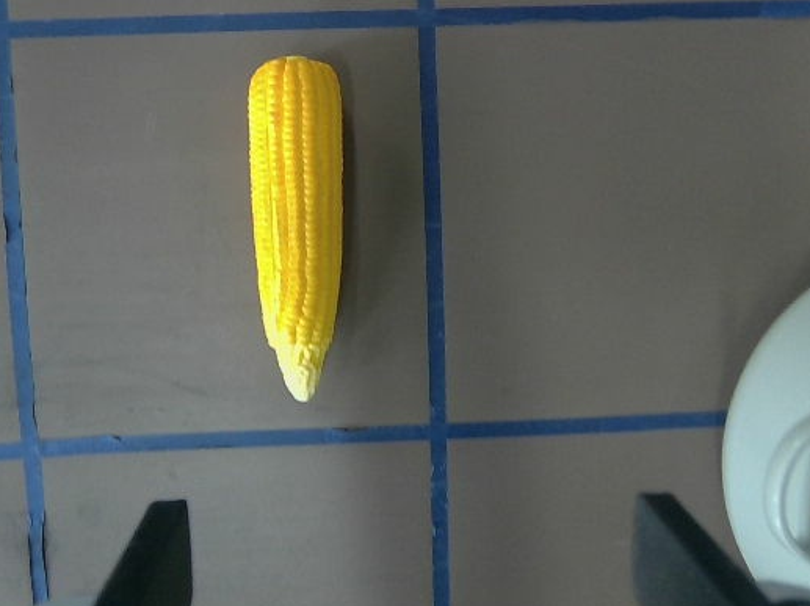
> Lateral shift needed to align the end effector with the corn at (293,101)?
4.1 cm left
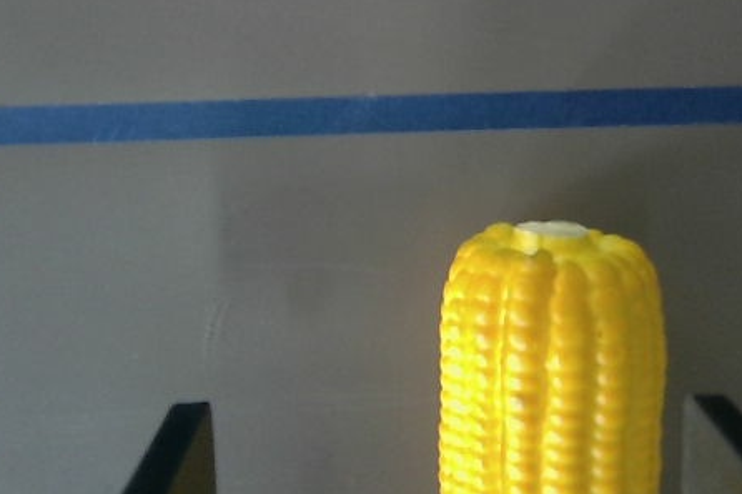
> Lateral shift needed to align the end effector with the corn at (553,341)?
2.4 cm right
